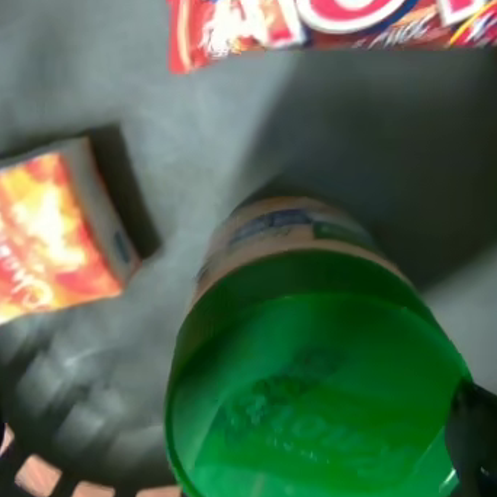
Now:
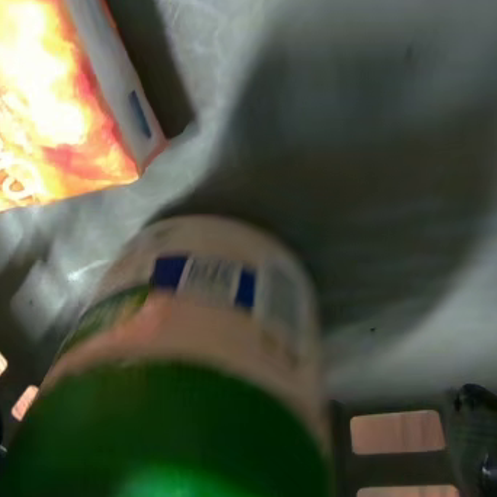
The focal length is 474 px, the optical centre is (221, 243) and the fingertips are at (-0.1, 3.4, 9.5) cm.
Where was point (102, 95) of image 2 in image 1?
[96, 239]
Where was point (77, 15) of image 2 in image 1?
[81, 191]
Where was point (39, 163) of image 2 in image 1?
[51, 283]
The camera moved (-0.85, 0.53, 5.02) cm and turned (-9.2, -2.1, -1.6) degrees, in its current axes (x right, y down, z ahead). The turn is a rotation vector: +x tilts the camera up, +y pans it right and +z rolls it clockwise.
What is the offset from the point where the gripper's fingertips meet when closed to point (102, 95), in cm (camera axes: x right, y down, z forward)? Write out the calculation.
In image 1: (96, 239)
Lens distortion: small
With the camera's turn undone = (96, 239) rotated by (9.2, 2.1, 1.6) degrees = (114, 159)
Disparity in y = 159 - 95 = 64 px
Pixels from centre = 159 - 243 = -84 px
Depth = (focal length * move down - pixels from centre * move ahead) / disparity = (474 * 0.53 - (-84) * 5.02) / 64 = (251.22 - (-421.68)) / 64 = 672.9 / 64 = 10.5 cm
Right of the camera = (x - centre x) * depth / focal length = (102 - 221) * 10.5 / 474 = -2.6 cm
Down from the camera = (y - centre y) * depth / focal length = (95 - 243) * 10.5 / 474 = -3.3 cm
Offset = (right, down, depth) - fingertips = (-2.6, -3.3, 10.5) - (-0.1, 3.4, 9.5) = (-2.5, -6.7, 1.0) cm
Between the fingers? no
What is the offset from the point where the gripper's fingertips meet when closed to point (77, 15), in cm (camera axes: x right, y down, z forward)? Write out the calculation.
In image 1: (81, 191)
Lens distortion: small
With the camera's turn undone = (81, 191) rotated by (9.2, 2.1, 1.6) degrees = (98, 109)
Disparity in y = 109 - 15 = 94 px
Pixels from centre = 109 - 243 = -134 px
Depth = (focal length * move down - pixels from centre * move ahead) / disparity = (474 * 0.53 - (-134) * 5.02) / 94 = (251.22 - (-672.68)) / 94 = 923.9 / 94 = 9.8 cm
Right of the camera = (x - centre x) * depth / focal length = (77 - 221) * 9.8 / 474 = -3.0 cm
Down from the camera = (y - centre y) * depth / focal length = (15 - 243) * 9.8 / 474 = -4.7 cm
Offset = (right, down, depth) - fingertips = (-3.0, -4.7, 9.8) - (-0.1, 3.4, 9.5) = (-2.9, -8.1, 0.3) cm
Between the fingers? no
